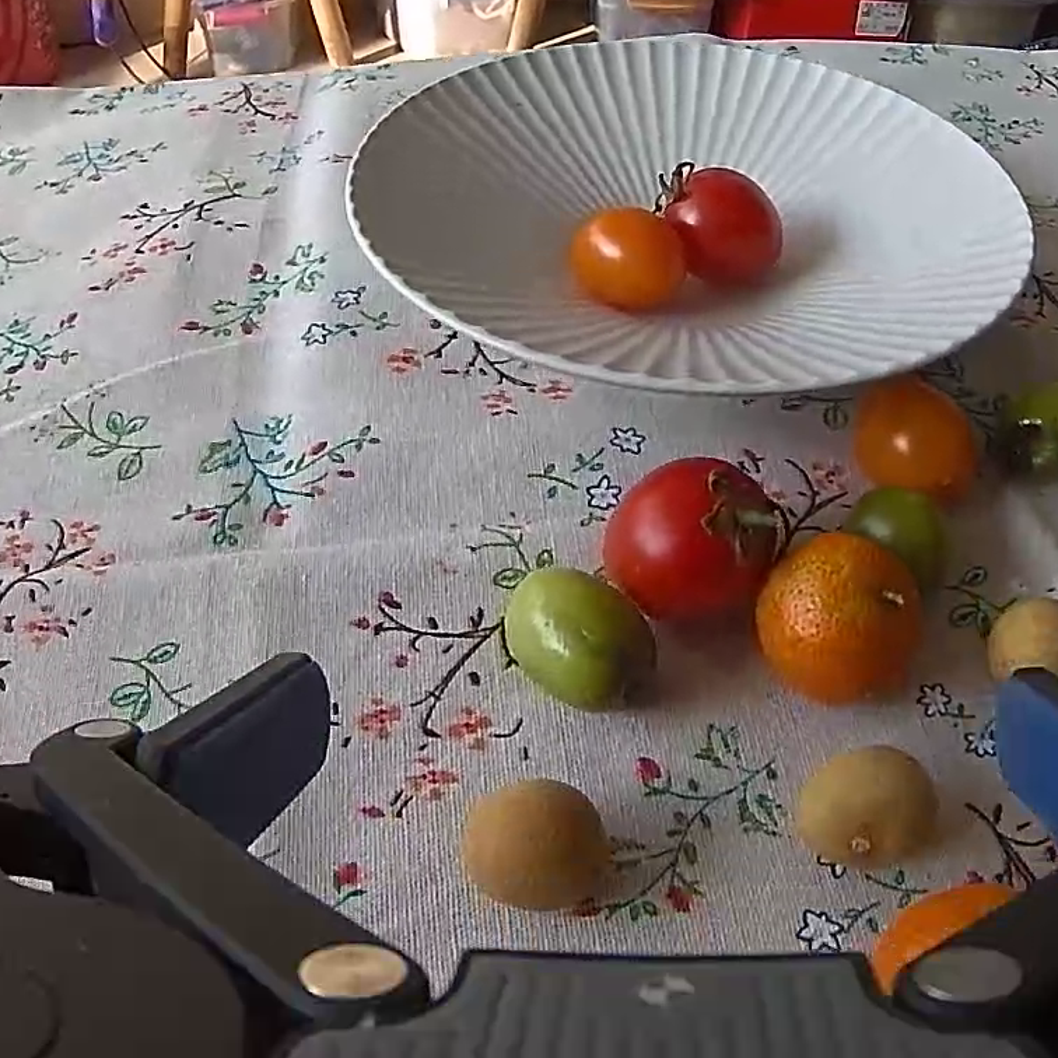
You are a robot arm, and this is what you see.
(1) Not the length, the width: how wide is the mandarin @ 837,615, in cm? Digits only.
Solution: 3.0
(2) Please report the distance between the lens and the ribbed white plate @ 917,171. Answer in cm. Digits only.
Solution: 29.3
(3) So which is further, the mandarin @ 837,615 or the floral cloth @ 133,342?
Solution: floral cloth
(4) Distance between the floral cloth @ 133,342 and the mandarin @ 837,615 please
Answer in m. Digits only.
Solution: 0.193
